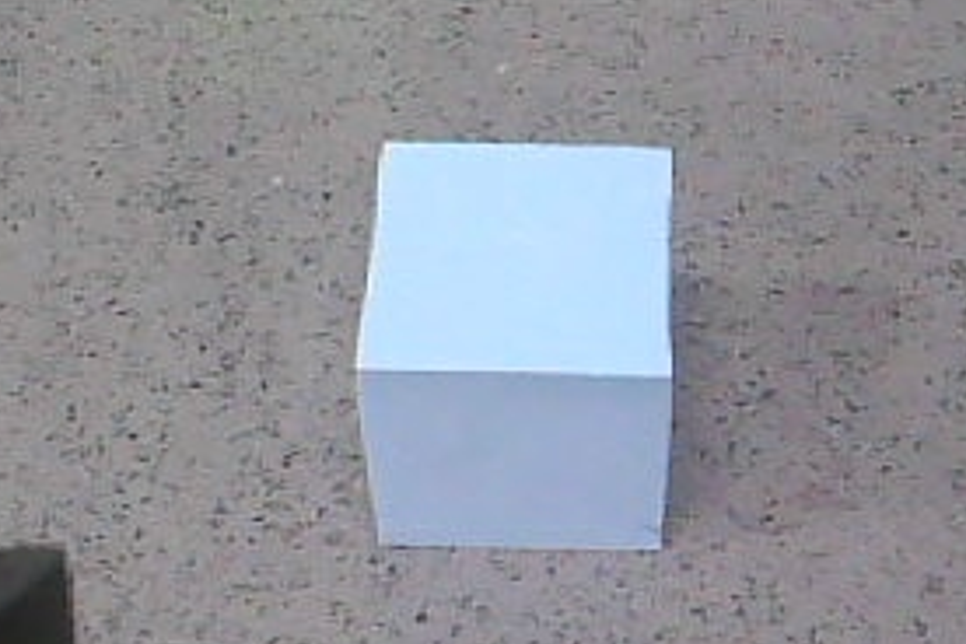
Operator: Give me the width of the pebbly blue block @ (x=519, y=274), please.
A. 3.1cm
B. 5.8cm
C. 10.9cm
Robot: B
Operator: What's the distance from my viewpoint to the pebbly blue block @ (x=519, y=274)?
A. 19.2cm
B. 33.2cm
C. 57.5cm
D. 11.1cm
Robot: B
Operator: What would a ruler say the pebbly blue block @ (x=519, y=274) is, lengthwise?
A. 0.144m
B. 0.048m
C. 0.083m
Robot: C
